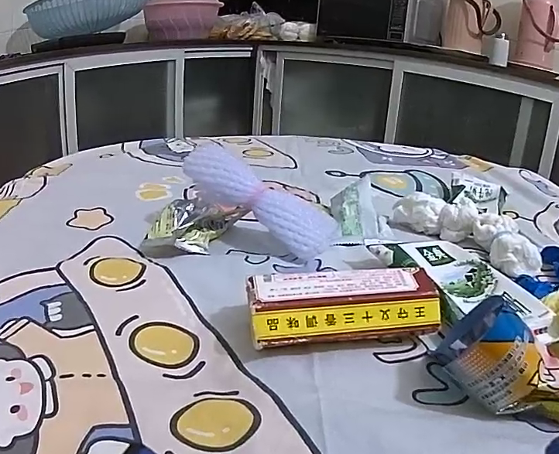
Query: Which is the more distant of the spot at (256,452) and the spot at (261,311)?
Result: I'd go with the spot at (261,311).
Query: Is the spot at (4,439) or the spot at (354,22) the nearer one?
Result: Pretty sure it's the spot at (4,439).
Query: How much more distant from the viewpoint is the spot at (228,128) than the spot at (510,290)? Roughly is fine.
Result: It's 177 cm farther away.
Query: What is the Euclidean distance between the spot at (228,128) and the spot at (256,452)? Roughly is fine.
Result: I'd say 198 cm.
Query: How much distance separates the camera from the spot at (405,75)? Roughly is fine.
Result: Roughly 159 cm.
